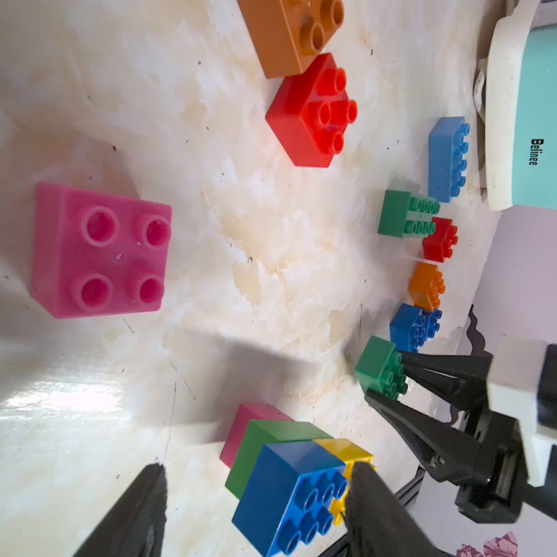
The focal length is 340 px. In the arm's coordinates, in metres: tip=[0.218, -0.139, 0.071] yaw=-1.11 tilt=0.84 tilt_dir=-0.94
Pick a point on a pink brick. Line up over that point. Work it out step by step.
Pink brick: at (102, 237)
Going straight down, the gripper lands at: (141, 395)
Gap right in the image ~ -0.017 m
Gap up in the image ~ 0.063 m
Image right, in the arm's axes = (cos(yaw), sin(yaw)) = (cos(-1.11), sin(-1.11)) = (0.445, -0.896)
Image up, in the arm's axes = (-sin(yaw), cos(yaw)) = (0.896, 0.445)
Move = gap right * image right + gap up * image up = -0.017 * (0.445, -0.896) + 0.063 * (0.896, 0.445) = (0.049, 0.043) m
Target = tip + move = (0.218, -0.139) + (0.049, 0.043) = (0.267, -0.096) m
Distance to move = sqrt(0.049**2 + 0.043**2) = 0.065 m
Lined up already (within 0.02 m)? 0.065 >= 0.02, so no
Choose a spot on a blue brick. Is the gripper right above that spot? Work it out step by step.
Blue brick: at (295, 483)
Going straight down, the gripper lands at: (141, 395)
Gap right in the image ~ 0.026 m
Gap up in the image ~ -0.023 m
Image right, in the arm's axes = (cos(yaw), sin(yaw)) = (cos(-1.11), sin(-1.11)) = (0.445, -0.896)
Image up, in the arm's axes = (-sin(yaw), cos(yaw)) = (0.896, 0.445)
Move = gap right * image right + gap up * image up = 0.026 * (0.445, -0.896) + (-0.023) * (0.896, 0.445) = (-0.009, -0.034) m
Target = tip + move = (0.218, -0.139) + (-0.009, -0.034) = (0.209, -0.173) m
Distance to move = sqrt((-0.009)**2 + (-0.034)**2) = 0.035 m
Lined up (within 0.02 m)? 0.035 >= 0.02, so no
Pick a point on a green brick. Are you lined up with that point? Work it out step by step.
Green brick: at (380, 371)
Going straight down, the gripper lands at: (141, 395)
Gap right in the image ~ 0.172 m
Gap up in the image ~ -0.056 m, after correcting for the viewing angle (in raw pixels, the point is above the landing spot)
Image right, in the arm's axes = (cos(yaw), sin(yaw)) = (cos(-1.11), sin(-1.11)) = (0.445, -0.896)
Image up, in the arm's axes = (-sin(yaw), cos(yaw)) = (0.896, 0.445)
Move = gap right * image right + gap up * image up = 0.172 * (0.445, -0.896) + (-0.056) * (0.896, 0.445) = (0.026, -0.179) m
Target = tip + move = (0.218, -0.139) + (0.026, -0.179) = (0.244, -0.318) m
Distance to move = sqrt(0.026**2 + (-0.179)**2) = 0.181 m
Lined up (within 0.02 m)? 0.181 >= 0.02, so no
